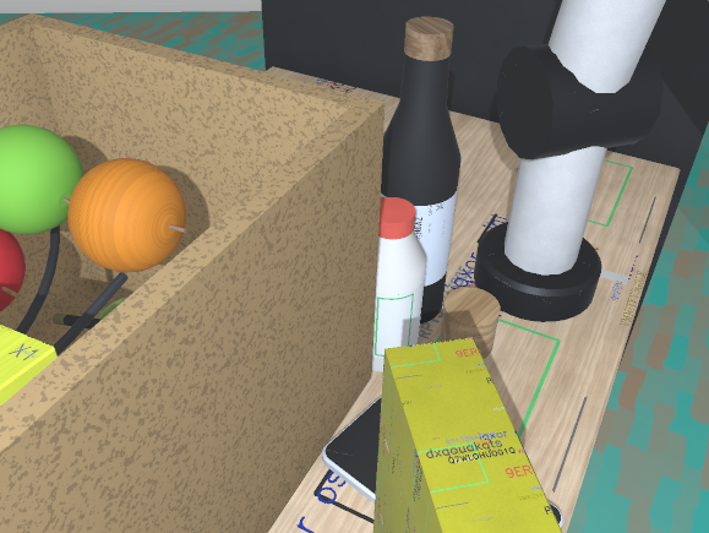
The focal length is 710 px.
Depth-wise, of the point at [658, 299] and the bottle seen at [425, 151], the nearer is the bottle seen at [425, 151].
The box seen at [456, 499] lies at roughly 23.9 centimetres from the camera.
The range from the camera to the point at [598, 324] is 57.2 centimetres.
Looking at the cylinder seen at [470, 317] and the point at [551, 529], what sits nearer the lens is the point at [551, 529].
